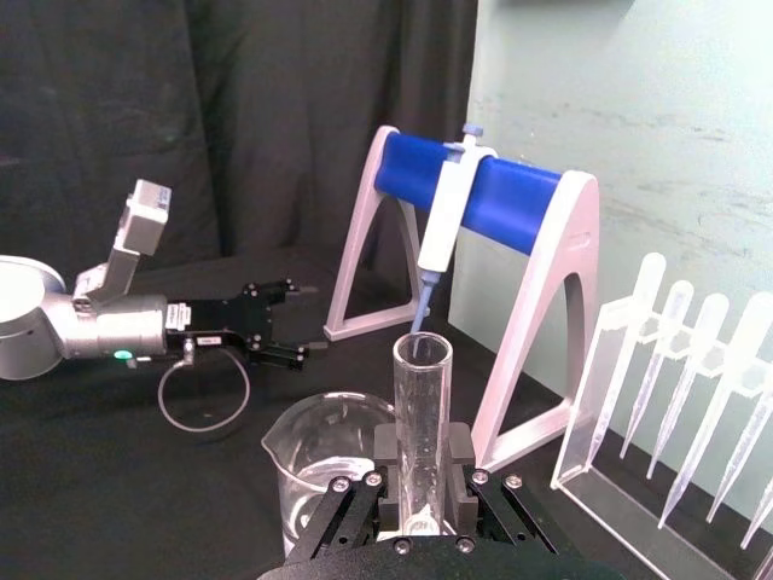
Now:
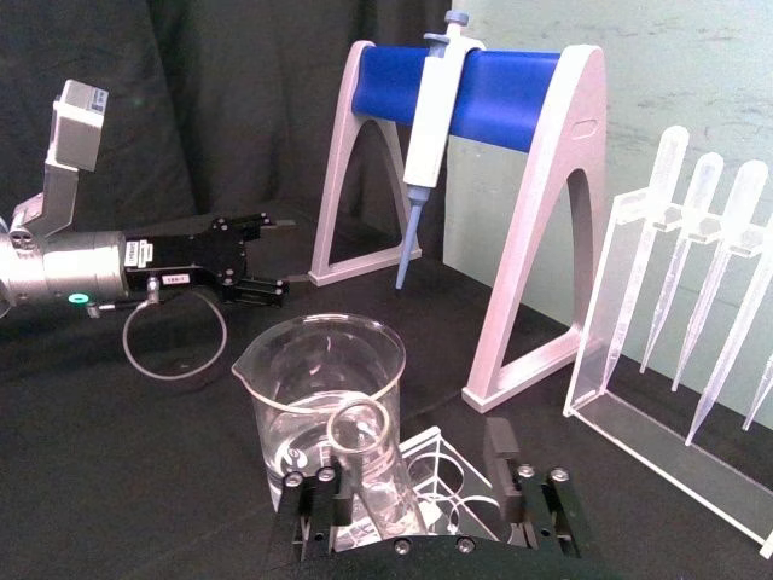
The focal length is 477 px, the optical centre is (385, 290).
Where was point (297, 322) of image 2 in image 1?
[318, 398]
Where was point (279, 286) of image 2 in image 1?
[301, 353]
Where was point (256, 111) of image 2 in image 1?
[284, 165]
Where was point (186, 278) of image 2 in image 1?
[218, 340]
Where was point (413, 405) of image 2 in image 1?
hidden
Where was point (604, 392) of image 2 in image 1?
[589, 467]
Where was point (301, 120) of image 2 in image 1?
[324, 174]
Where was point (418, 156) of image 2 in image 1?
[432, 245]
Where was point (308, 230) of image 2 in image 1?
[325, 280]
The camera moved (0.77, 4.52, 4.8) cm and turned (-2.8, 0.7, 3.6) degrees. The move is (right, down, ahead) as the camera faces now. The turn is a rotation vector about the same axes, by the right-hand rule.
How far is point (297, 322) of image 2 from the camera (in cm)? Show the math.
Same point in image 1: (318, 398)
Lens distortion: small
With the camera's turn undone = (318, 398) rotated by (2.8, -0.7, -3.6) degrees = (319, 378)
Disparity in y = 378 - 322 = 56 px
Pixels from centre = 378 - 290 = 88 px
Depth = (focal length × move down - pixels from centre × move ahead) / disparity = (477 × 4.52 - 88 × 4.8) / 56 = (2156.04 - 422.4) / 56 = 1733.64 / 56 = 31.0 cm
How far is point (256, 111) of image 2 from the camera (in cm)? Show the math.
Same point in image 1: (284, 165)
Lens distortion: small
With the camera's turn undone = (284, 165) rotated by (2.8, -0.7, -3.6) degrees = (268, 146)
Disparity in y = 146 - 111 = 35 px
Pixels from centre = 146 - 290 = -144 px
Depth = (focal length × move down - pixels from centre × move ahead) / disparity = (477 × 4.52 - (-144) × 4.8) / 35 = (2156.04 - (-691.2)) / 35 = 2847.24 / 35 = 81.3 cm
